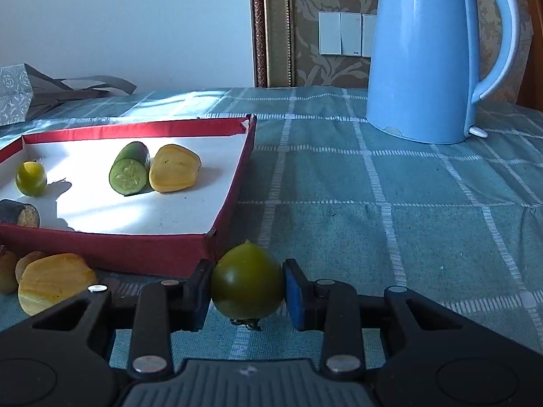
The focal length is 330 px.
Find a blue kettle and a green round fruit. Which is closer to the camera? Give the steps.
Blue kettle: pixel (425, 84), depth ~ 33.0 cm
Green round fruit: pixel (246, 279), depth ~ 11.9 cm
Depths: 11.9 < 33.0
Answer: green round fruit
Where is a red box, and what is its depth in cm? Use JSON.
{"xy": [165, 255], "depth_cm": 17.7}
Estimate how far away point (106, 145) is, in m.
0.355
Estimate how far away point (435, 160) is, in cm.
31.3
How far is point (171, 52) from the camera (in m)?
0.716
